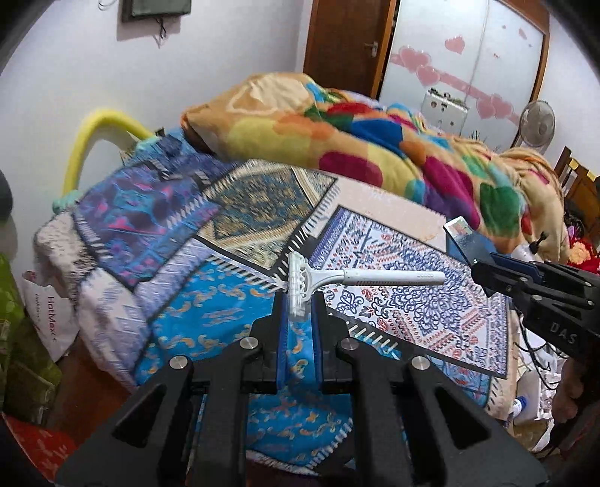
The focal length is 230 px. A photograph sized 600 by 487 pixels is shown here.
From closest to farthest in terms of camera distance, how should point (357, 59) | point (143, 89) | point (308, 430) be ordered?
point (308, 430)
point (143, 89)
point (357, 59)

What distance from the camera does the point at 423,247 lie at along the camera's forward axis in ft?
1.033

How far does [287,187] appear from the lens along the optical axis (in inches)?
15.08

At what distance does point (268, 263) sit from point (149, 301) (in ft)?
0.491

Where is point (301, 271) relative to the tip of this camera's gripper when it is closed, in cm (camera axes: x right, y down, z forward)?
(0.1, -1.7, 0.8)

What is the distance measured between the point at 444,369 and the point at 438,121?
1775 millimetres

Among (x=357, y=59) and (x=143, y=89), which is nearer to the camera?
(x=143, y=89)

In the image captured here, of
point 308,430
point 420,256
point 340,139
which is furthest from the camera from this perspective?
point 340,139

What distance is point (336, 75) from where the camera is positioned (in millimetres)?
2111

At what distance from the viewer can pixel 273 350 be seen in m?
0.077

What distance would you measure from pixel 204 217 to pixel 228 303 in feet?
0.490

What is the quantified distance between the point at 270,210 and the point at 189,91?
1.304m

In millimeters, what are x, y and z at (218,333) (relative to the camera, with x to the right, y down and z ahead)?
(-83, 92, 207)

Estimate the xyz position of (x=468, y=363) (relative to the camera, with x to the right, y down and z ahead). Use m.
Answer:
(0.201, 0.147, 0.193)

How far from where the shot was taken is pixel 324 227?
0.322m

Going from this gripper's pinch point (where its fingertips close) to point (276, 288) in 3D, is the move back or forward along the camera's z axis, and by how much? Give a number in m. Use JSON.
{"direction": "forward", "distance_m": 0.118}

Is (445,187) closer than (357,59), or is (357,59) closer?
(445,187)

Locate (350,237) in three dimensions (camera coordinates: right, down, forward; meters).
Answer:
(0.069, -0.007, 0.313)

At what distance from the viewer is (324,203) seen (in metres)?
0.357

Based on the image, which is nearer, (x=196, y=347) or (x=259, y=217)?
(x=196, y=347)

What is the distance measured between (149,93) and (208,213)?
1.078 m

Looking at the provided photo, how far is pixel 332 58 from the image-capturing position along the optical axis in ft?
6.520

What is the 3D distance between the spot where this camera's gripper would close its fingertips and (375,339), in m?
0.134

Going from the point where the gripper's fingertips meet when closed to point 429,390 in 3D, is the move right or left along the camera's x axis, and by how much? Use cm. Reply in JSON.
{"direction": "right", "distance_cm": 4.0}

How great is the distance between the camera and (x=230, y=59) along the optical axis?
4.006 ft

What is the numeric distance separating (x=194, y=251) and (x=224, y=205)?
0.322ft

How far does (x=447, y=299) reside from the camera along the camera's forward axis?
0.255 metres
